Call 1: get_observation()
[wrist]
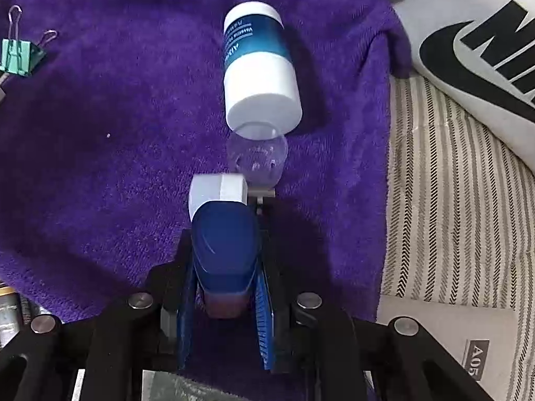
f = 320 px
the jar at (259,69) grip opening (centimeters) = 3.4
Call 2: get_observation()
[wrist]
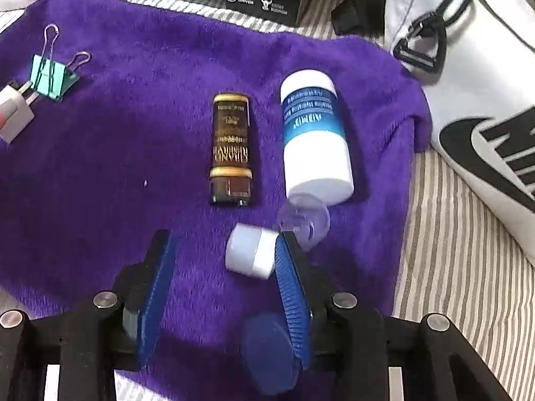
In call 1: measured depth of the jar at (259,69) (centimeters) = 14.1
